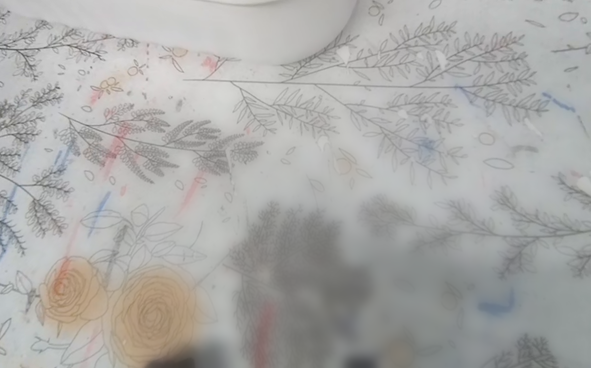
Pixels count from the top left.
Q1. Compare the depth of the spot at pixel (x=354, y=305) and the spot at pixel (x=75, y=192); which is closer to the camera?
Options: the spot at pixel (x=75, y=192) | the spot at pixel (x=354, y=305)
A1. the spot at pixel (x=354, y=305)

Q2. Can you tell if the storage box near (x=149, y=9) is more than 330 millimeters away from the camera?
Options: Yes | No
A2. No

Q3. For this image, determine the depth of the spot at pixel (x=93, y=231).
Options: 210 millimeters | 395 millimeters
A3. 210 millimeters

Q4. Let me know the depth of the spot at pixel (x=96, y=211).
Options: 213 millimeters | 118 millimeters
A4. 213 millimeters

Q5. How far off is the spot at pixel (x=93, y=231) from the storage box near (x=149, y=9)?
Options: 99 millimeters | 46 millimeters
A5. 99 millimeters

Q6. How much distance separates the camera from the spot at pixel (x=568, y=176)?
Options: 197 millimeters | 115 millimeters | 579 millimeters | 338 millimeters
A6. 197 millimeters

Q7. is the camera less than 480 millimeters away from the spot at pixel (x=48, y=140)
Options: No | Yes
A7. Yes

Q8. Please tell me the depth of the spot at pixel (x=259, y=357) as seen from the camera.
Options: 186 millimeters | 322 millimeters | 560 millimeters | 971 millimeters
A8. 186 millimeters

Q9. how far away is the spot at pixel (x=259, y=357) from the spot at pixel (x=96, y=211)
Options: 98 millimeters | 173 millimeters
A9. 98 millimeters

